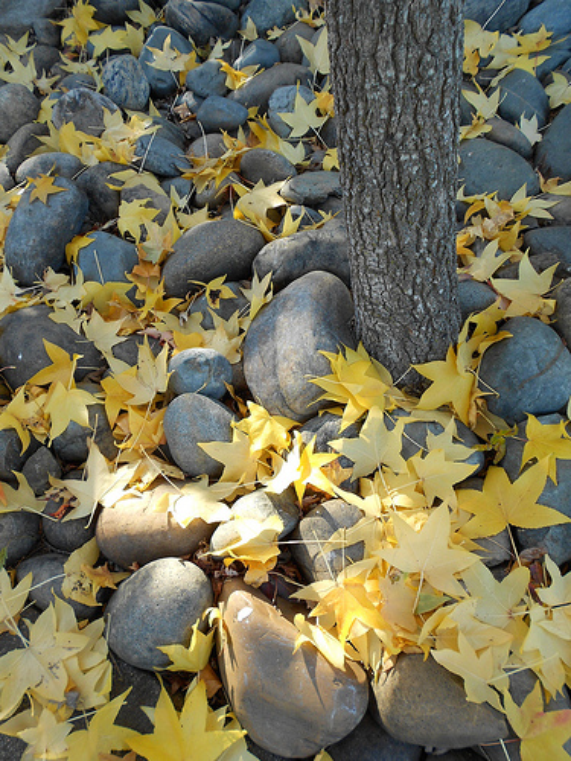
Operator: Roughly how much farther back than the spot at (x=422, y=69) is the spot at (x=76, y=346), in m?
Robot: Around 0.298 m.
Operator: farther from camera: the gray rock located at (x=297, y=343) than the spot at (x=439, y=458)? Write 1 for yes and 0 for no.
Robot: 1
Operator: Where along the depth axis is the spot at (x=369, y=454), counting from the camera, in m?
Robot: Around 0.752 m.
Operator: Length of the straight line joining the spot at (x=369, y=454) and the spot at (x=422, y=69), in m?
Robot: Around 0.379 m.
